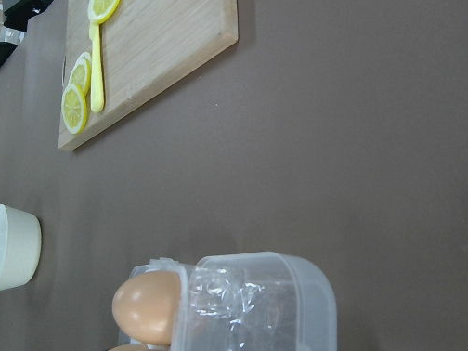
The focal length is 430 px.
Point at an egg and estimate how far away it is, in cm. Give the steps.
Position in the image: (145, 304)
Edge pixels: (137, 340), (152, 272)
Span in pixels = √((152 − 137)² + (340 − 272)²) = 70 px
Physical span ≈ 3.6 cm
Distance from the camera = focal length × physical span ÷ span in pixels = 430 × 3.6 ÷ 70 = 22.1 cm
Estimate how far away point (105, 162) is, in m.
0.475
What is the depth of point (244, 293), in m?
0.215
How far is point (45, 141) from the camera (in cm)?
64.2
